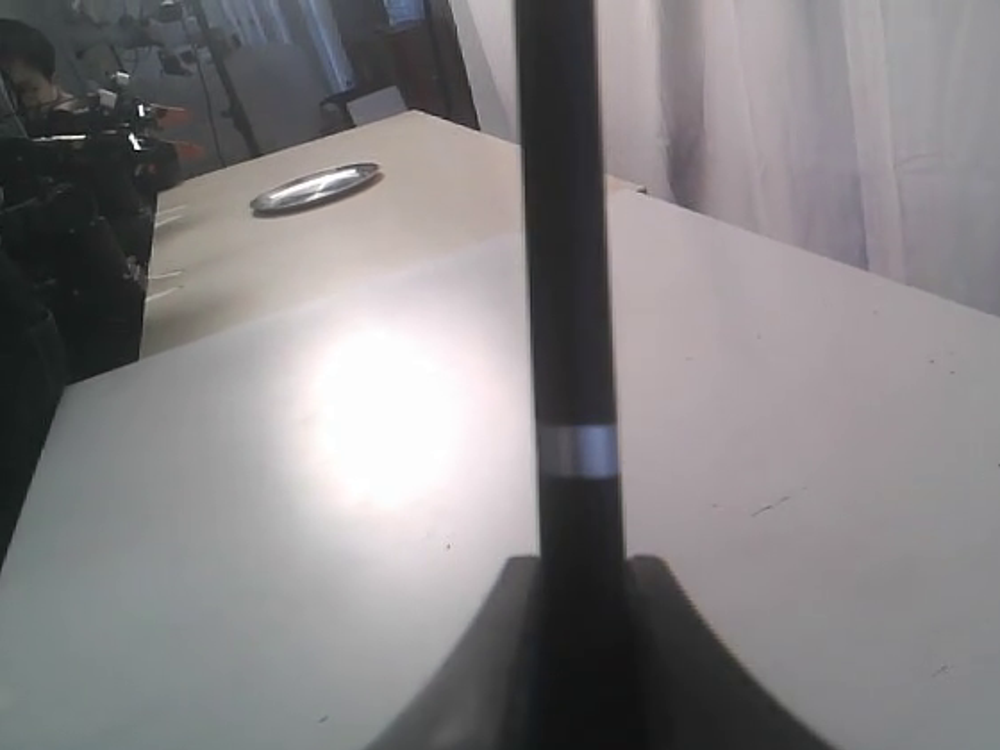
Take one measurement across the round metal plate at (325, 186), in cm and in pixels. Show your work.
Physical size ≈ 24.1 cm
Edge pixels: (251, 207), (378, 171)
Apparent size = √((378 - 251)² + (207 - 171)²) = 132 px
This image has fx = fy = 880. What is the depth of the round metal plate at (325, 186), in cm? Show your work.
Distance = focal length · physical size / apparent size = 880 · 24.1 / 132 = 160.7 cm
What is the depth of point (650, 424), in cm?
64.1
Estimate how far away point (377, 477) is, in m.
0.667
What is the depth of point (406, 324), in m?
0.946
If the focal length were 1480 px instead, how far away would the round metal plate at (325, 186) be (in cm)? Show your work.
Distance = focal length · physical size / apparent size = 1480 · 24.1 / 132 = 270.2 cm
